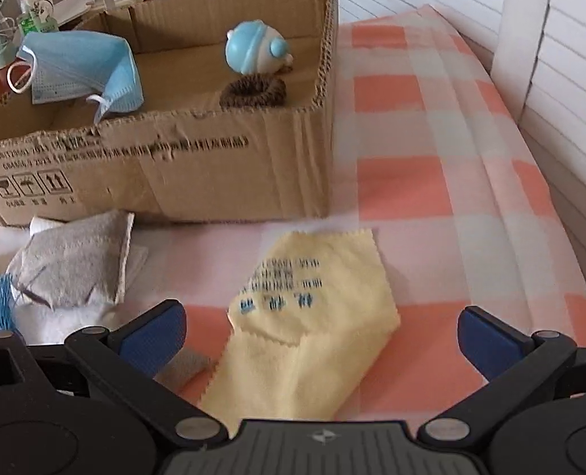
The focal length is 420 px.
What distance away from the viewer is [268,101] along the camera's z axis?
285 millimetres

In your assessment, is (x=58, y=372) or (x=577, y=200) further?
(x=577, y=200)

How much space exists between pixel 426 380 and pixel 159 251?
167mm

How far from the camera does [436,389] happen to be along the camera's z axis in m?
0.175

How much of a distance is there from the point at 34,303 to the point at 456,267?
0.799ft

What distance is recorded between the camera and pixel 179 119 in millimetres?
193

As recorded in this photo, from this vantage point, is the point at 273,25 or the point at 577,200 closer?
the point at 577,200

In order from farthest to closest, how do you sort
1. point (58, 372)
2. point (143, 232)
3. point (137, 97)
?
point (137, 97) > point (143, 232) > point (58, 372)

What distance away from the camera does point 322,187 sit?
8.81 inches

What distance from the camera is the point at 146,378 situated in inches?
2.96

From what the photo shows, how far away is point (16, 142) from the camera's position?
8.18 inches

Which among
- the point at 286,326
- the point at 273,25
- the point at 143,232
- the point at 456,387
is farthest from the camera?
the point at 273,25

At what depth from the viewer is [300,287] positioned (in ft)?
0.729

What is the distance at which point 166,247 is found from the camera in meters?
0.251

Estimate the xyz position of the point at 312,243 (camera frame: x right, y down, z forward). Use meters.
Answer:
(0.011, 0.003, 0.236)

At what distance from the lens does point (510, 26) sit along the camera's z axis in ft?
1.007

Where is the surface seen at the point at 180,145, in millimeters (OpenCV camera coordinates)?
(-57, -46, 206)

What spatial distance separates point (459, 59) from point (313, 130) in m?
0.261

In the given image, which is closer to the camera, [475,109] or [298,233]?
[298,233]

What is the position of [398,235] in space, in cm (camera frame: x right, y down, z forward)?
(6.0, -0.1, 23.5)

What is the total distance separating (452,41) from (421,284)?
31.3 cm

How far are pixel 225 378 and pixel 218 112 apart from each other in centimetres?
12.5
